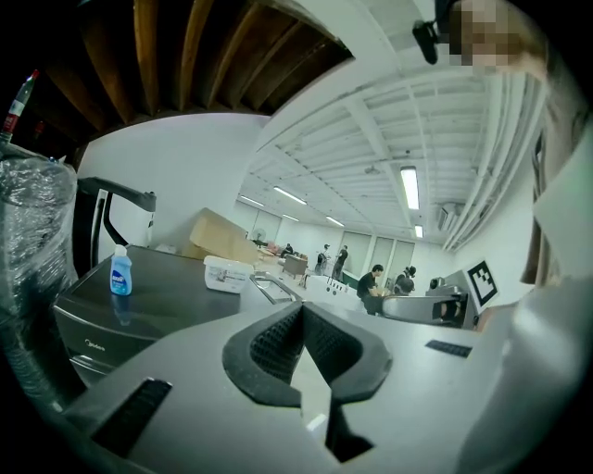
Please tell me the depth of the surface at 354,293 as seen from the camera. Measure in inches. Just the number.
111.9
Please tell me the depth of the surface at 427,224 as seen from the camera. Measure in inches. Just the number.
117.2
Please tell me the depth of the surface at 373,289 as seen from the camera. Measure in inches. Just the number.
99.1
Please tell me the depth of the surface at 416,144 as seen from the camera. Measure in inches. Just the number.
48.7
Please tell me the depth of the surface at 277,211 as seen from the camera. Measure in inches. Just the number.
228.5
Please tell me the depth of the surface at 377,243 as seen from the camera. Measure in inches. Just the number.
197.0
